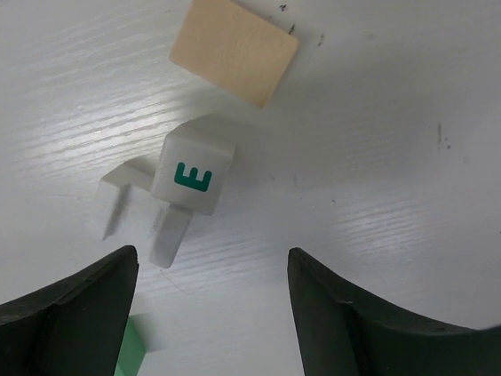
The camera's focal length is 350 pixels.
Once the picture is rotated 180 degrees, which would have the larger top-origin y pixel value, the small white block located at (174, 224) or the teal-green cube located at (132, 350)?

the small white block

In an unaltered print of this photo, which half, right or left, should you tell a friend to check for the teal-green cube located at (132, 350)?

left

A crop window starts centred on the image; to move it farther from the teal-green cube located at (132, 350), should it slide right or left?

right

